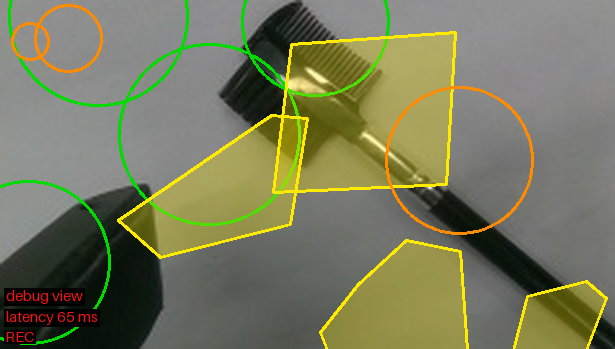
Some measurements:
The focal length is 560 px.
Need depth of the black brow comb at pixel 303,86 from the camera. ~11.3 cm
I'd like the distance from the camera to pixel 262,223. ~11.9 cm
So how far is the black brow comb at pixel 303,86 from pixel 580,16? ~6.0 cm
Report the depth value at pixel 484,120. ~11.5 cm
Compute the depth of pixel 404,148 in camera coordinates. ~11.7 cm
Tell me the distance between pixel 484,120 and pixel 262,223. ~5.1 cm
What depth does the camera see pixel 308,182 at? ~11.8 cm
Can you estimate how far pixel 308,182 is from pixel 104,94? ~4.7 cm
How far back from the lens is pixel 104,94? ~12.1 cm
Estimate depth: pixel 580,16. ~11.3 cm
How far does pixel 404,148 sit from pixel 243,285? ~4.4 cm
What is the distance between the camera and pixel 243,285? ~12.0 cm
